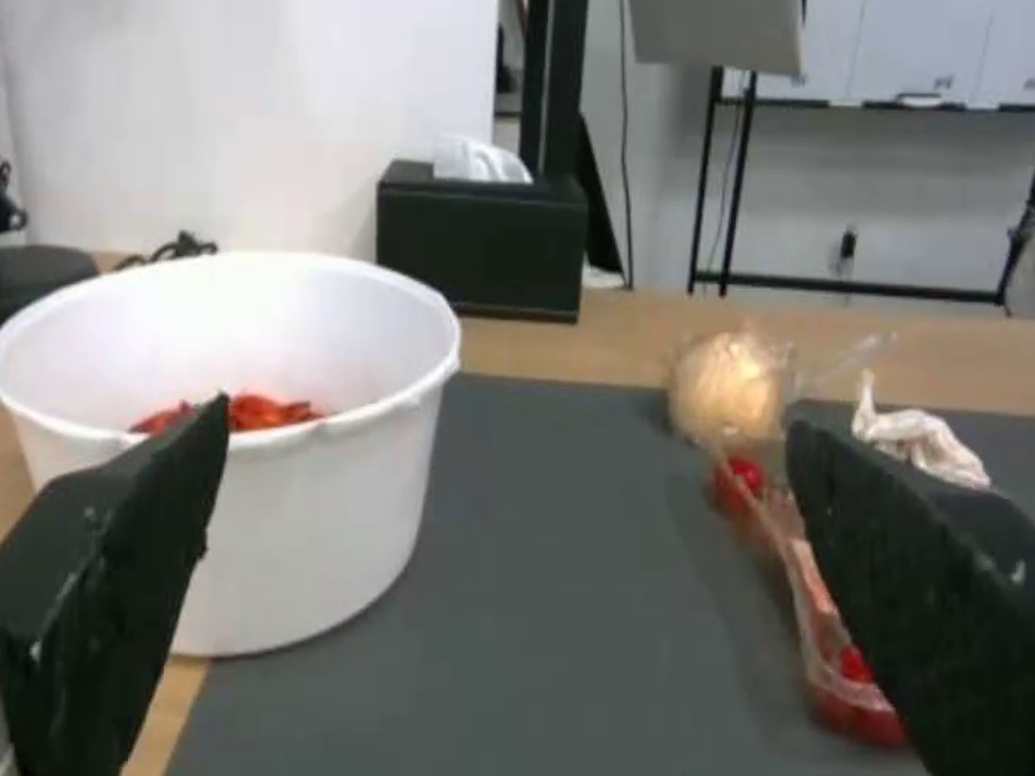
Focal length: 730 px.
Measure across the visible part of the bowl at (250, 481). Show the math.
True size ≈ 22.2 cm
Opposite edges: (201, 258), (286, 643)
Size in pixels = √((286 − 201)² + (643 − 258)²) = 394 px
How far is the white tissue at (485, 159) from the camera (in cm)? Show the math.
True size ≈ 9.1 cm
Opposite edges: (433, 155), (522, 162)
Size in pixels = √((522 − 433)² + (162 − 155)²) = 89 px
Depth = focal length × true size ÷ size in pixels = 730 × 9.1 ÷ 89 = 74.6 cm
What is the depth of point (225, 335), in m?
0.468
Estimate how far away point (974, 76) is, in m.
2.616
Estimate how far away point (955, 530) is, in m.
0.086
